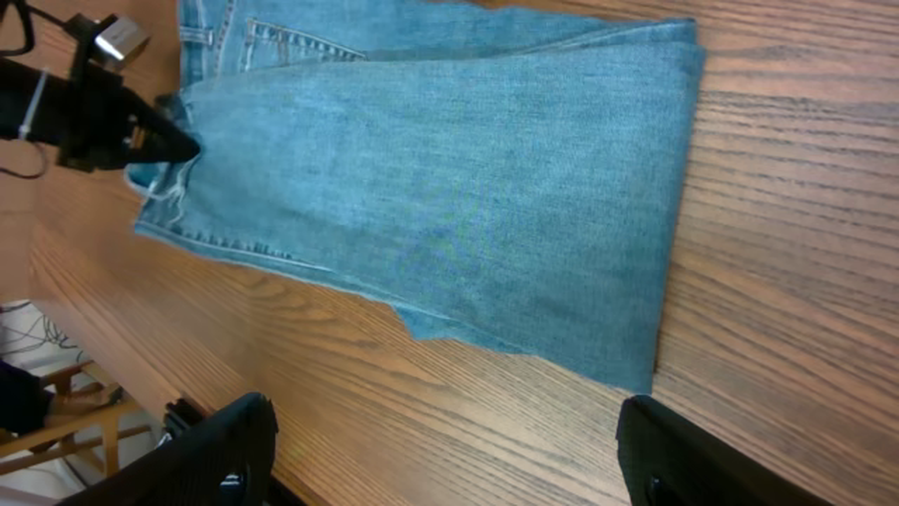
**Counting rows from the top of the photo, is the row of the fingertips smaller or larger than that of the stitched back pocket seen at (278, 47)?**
larger

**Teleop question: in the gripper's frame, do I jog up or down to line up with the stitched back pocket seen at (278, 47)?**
up

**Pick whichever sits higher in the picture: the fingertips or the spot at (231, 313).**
the spot at (231, 313)

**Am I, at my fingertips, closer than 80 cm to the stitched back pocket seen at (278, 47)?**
yes

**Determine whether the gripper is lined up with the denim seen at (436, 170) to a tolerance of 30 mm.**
yes

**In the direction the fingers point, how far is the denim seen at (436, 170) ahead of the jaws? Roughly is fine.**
0.27 m

